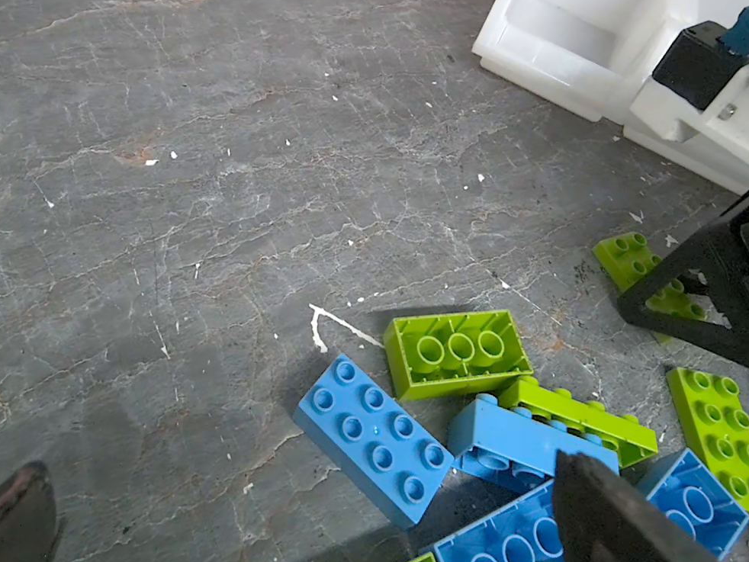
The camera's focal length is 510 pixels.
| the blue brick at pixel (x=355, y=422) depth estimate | 21.8 centimetres |
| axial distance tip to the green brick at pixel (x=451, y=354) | 12.5 centimetres |
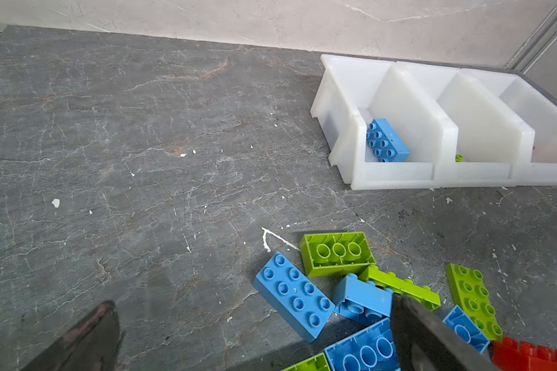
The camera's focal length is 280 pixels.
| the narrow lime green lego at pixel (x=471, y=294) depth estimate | 27.4 centimetres |
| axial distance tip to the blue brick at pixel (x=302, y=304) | 9.1 centimetres |
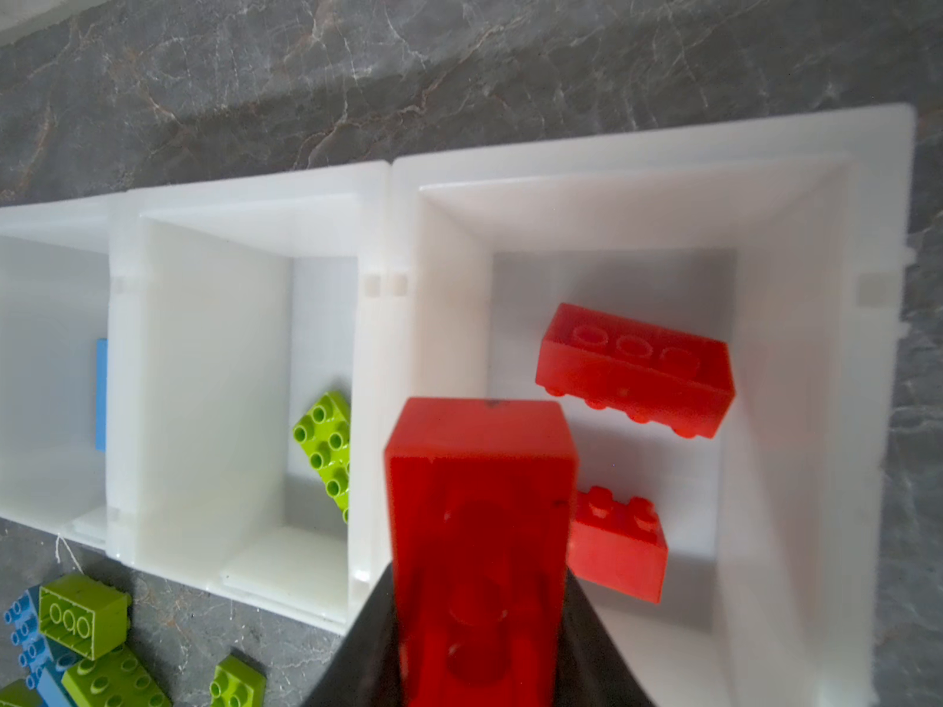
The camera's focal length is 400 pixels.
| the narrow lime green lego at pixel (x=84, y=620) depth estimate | 27.2 centimetres |
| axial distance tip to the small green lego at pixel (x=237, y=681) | 6.9 centimetres |
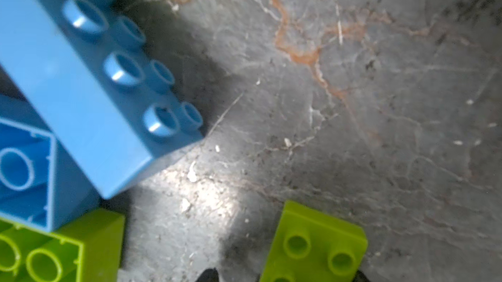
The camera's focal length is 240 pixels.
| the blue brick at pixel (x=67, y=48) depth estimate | 5.9 centimetres |
